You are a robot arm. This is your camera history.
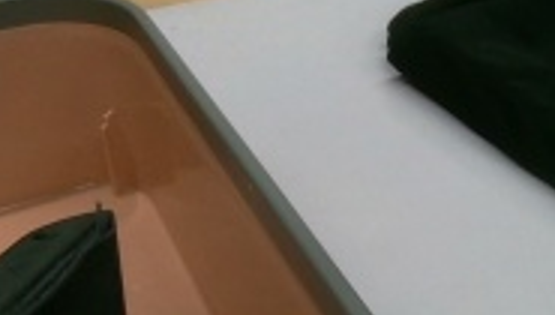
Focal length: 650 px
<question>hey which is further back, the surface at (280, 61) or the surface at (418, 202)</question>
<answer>the surface at (280, 61)</answer>
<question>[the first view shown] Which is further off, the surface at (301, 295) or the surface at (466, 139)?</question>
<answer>the surface at (466, 139)</answer>
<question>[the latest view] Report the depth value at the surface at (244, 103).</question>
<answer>13.8 in</answer>
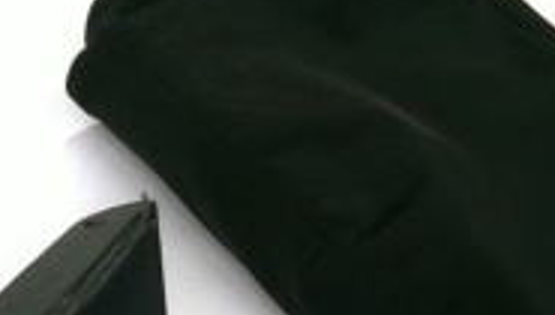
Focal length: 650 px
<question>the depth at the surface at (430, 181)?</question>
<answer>6.1 in</answer>
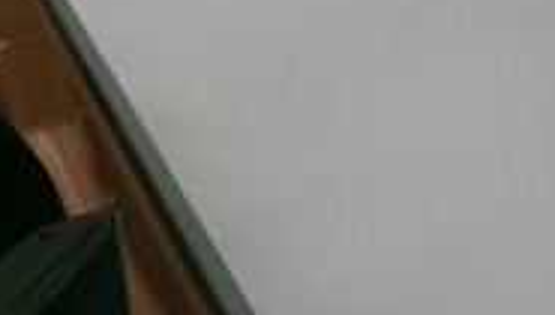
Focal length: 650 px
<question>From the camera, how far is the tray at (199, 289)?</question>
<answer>5.1 in</answer>
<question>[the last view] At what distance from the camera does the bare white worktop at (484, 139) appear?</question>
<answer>11.3 in</answer>
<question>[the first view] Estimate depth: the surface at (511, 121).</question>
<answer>11.9 in</answer>
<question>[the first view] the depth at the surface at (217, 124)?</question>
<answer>7.2 in</answer>
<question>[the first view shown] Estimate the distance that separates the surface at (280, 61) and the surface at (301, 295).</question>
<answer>9.9 in</answer>
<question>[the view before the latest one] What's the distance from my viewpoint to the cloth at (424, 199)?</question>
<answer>6.0 in</answer>
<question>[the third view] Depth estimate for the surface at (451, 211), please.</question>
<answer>10.1 in</answer>
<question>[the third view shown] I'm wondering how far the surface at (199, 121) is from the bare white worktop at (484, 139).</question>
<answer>5.0 in</answer>
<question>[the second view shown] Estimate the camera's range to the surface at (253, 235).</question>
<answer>6.4 in</answer>
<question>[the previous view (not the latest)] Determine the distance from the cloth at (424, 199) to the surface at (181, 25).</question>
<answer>3.3 in</answer>
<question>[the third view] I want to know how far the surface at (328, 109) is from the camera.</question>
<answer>11.8 in</answer>
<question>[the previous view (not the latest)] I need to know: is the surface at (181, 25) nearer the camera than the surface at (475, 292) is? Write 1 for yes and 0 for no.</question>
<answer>0</answer>
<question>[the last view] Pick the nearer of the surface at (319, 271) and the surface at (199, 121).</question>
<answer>the surface at (319, 271)</answer>
